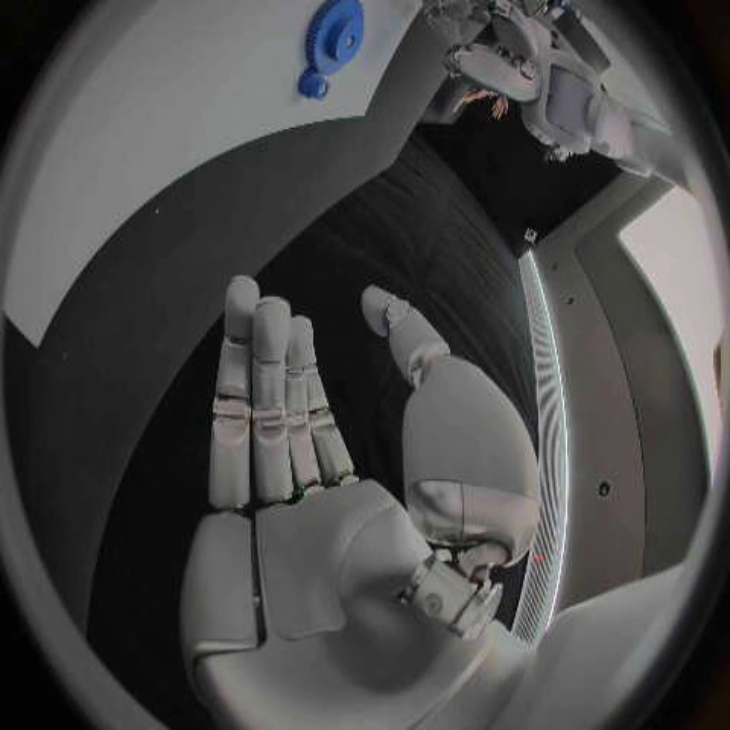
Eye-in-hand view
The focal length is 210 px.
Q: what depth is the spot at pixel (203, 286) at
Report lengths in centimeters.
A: around 18.1 centimeters
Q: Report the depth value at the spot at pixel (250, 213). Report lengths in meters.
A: around 0.184 meters
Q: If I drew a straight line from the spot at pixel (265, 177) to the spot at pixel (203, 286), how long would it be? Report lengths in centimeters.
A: around 11.5 centimeters
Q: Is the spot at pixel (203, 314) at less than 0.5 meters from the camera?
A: yep
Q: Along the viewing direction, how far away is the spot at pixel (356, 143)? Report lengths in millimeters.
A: around 286 millimeters
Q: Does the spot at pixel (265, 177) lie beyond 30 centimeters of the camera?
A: nope
